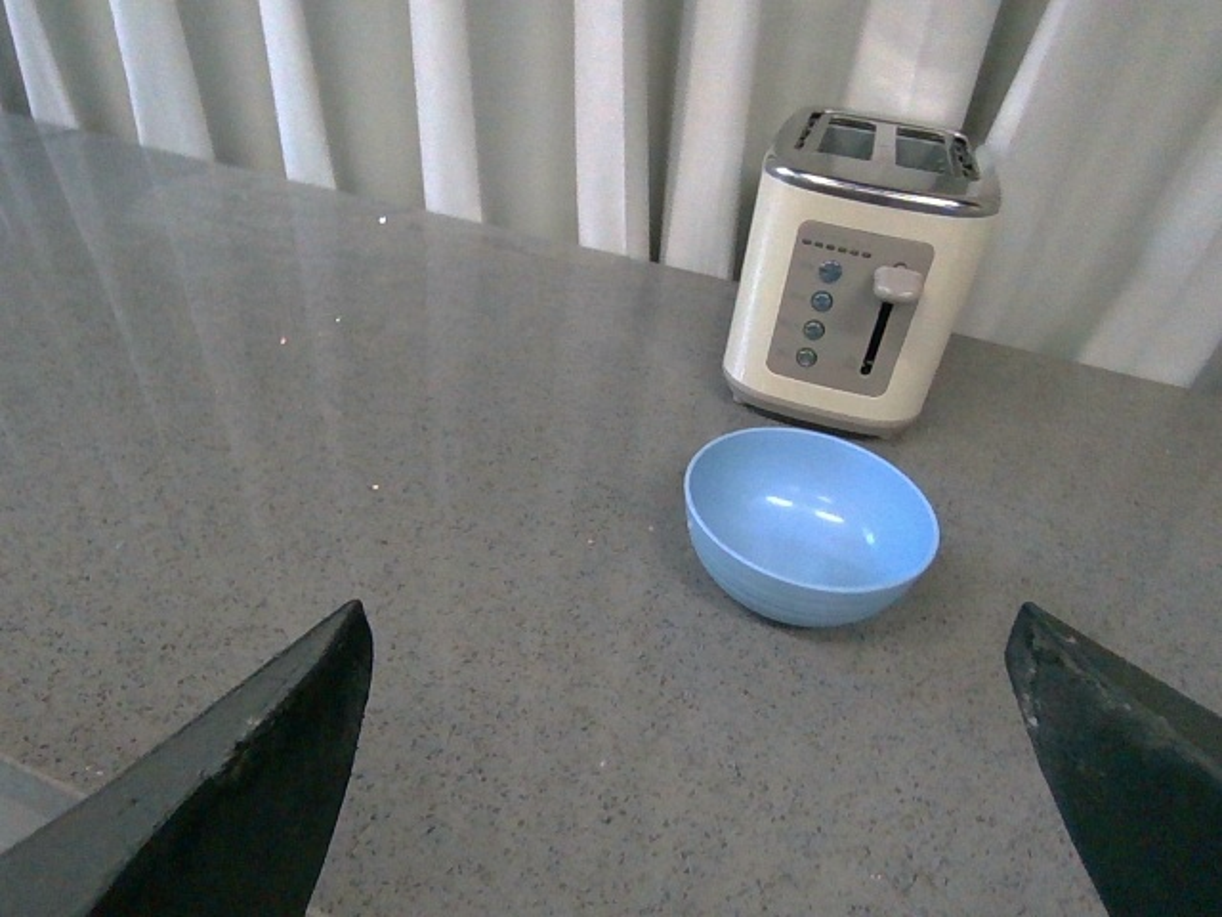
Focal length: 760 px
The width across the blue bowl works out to 13.5 cm.
